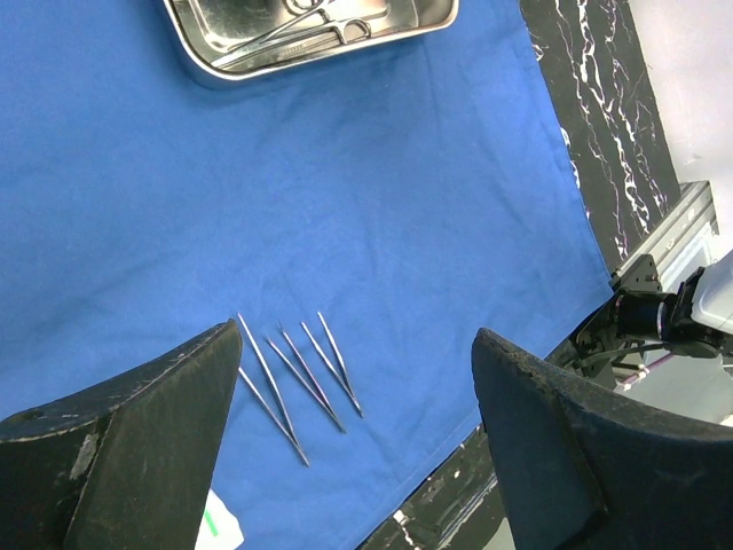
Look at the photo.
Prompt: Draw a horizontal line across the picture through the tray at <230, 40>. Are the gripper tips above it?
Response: no

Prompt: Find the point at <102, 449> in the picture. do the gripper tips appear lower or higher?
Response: higher

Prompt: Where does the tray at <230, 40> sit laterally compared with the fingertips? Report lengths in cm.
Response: left: 9.2cm

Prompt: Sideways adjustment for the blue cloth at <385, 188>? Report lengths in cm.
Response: right: 2.4cm

